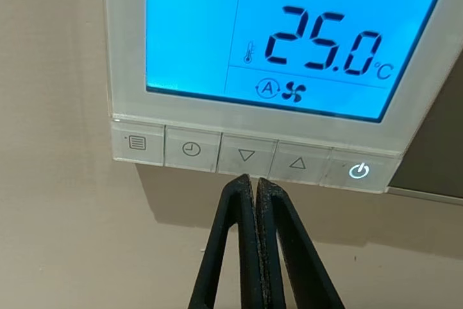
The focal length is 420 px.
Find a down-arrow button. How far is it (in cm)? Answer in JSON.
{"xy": [245, 155], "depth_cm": 12.2}
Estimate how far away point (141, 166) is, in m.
0.149
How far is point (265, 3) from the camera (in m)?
0.094
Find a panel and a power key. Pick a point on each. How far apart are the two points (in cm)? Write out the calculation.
Panel: pixel (424, 95), depth ≈ 10.7 cm
Power key: pixel (358, 171), depth ≈ 12.4 cm
Difference in the image plane ≈ 2.1 cm
Depth difference = 12.4 − 10.7 = 1.7 cm
Distance = √(difference in the image plane² + depth difference²) = √(2.1² + 1.7²) = 2.7 cm
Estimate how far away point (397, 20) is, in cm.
9.5
